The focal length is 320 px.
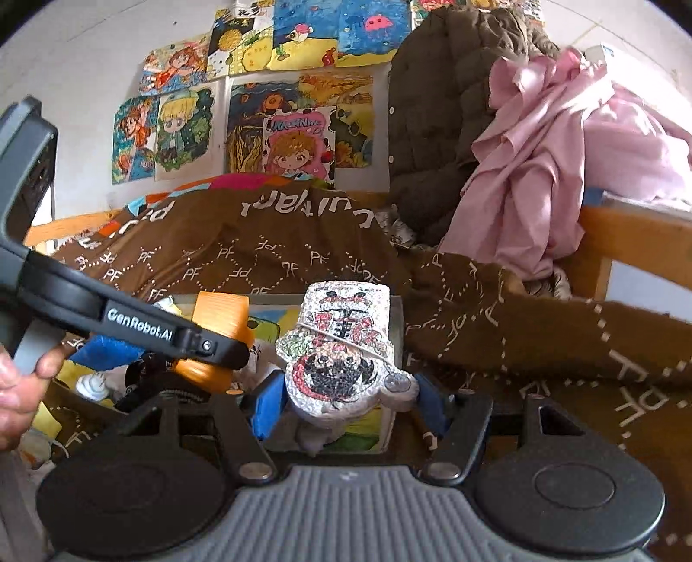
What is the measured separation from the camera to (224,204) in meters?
0.650

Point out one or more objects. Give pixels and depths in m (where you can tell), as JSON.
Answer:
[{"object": "orange band", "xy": [220, 314]}, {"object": "dark quilted jacket", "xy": [432, 129], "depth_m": 0.641}]

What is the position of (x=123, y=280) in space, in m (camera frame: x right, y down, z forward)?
(-0.429, -0.037, 0.493)

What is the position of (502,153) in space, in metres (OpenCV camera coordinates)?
(0.195, -0.189, 0.349)

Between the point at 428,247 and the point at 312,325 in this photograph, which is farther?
the point at 428,247

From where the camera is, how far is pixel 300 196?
635mm

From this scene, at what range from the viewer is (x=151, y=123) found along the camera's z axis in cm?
97.6

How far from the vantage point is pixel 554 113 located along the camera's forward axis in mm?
315

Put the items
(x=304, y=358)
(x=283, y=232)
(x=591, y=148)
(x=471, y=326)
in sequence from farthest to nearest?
(x=283, y=232) > (x=591, y=148) > (x=471, y=326) > (x=304, y=358)

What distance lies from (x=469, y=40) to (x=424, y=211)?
422mm

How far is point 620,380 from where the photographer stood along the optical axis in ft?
0.394

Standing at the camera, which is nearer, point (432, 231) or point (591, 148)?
point (591, 148)

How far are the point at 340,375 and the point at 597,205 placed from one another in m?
0.356

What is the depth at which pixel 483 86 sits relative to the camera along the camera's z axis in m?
0.473

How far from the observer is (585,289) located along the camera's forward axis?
12.05 inches

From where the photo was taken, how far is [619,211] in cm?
24.8

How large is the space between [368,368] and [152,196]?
44.56 inches

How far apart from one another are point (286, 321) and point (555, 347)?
32.4 cm
